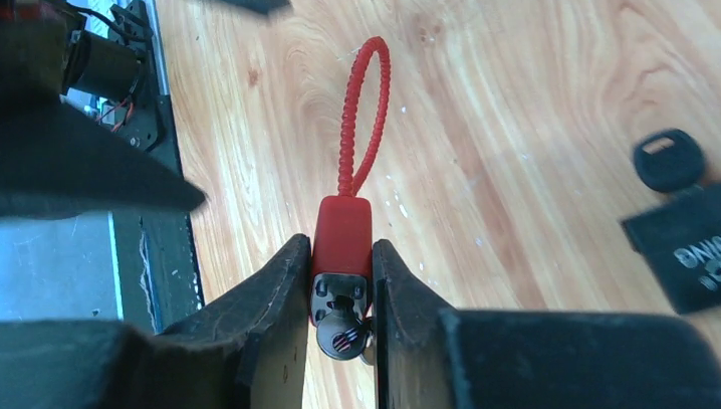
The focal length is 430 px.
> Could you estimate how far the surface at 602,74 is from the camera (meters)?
0.232 meters
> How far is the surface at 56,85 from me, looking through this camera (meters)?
0.176 meters
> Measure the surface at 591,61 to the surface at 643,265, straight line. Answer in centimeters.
11.2 centimeters
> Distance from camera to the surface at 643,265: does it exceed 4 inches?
yes
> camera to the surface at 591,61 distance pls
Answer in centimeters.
23.6 centimeters
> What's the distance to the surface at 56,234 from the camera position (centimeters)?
55.5 centimeters
